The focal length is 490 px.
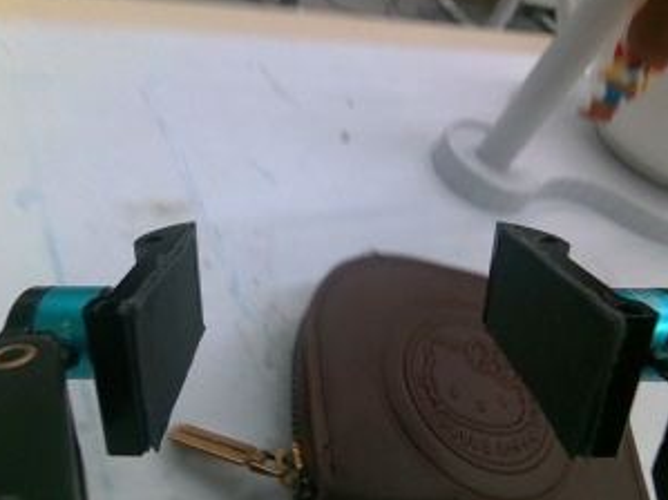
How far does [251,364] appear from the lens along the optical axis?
15.4 centimetres

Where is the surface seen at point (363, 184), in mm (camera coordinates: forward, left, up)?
(234, -13, 31)

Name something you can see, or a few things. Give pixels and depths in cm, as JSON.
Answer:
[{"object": "pouch", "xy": [430, 396], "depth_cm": 13.6}]

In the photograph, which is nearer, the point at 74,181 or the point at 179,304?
the point at 179,304

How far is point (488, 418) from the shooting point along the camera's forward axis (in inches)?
5.43

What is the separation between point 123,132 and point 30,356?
0.157m

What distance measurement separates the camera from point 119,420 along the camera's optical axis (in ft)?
0.238

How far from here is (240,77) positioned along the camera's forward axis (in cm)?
25.6

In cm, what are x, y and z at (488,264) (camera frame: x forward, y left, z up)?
(22.8, -7.0, -0.7)

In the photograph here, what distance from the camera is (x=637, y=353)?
74mm

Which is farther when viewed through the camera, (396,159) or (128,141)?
(396,159)

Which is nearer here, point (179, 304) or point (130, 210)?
point (179, 304)

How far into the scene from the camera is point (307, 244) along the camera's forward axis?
0.642ft

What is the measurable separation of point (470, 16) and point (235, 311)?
2603 millimetres

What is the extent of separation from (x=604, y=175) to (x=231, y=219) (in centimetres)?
22.8

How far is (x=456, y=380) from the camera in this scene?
14.3 cm

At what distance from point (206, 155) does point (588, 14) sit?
0.170 m

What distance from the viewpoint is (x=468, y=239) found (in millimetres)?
235
